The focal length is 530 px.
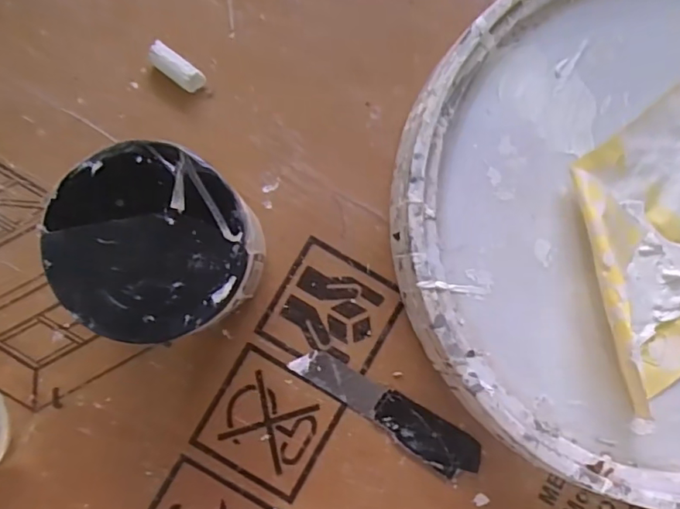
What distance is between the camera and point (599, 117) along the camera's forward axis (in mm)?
281

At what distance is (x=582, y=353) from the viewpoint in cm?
27.2

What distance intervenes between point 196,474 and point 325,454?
69mm

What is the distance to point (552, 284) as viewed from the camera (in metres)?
0.274

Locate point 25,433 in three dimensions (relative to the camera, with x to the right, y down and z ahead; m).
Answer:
(-0.163, 0.093, 0.275)

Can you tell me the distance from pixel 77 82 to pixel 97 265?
0.134 m

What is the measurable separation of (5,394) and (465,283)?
0.802ft

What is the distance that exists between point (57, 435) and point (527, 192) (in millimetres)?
276

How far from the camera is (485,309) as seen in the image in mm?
274

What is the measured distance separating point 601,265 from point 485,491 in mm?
135

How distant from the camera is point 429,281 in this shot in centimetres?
25.8

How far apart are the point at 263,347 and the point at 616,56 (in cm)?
24.5

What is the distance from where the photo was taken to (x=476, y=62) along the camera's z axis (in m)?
0.271

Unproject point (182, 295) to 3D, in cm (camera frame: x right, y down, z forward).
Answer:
(-6.4, 1.7, 21.6)

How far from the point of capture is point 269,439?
0.285 m

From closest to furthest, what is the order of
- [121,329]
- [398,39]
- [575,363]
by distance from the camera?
[121,329] → [575,363] → [398,39]

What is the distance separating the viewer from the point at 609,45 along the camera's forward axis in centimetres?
28.3

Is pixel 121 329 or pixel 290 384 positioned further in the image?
pixel 290 384

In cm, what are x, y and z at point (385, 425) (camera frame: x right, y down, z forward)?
(2.4, 9.2, 28.6)

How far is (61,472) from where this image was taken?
0.275m

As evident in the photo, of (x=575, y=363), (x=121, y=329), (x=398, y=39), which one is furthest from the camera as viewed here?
(x=398, y=39)

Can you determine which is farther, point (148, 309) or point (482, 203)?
point (482, 203)

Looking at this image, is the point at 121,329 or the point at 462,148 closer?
the point at 121,329
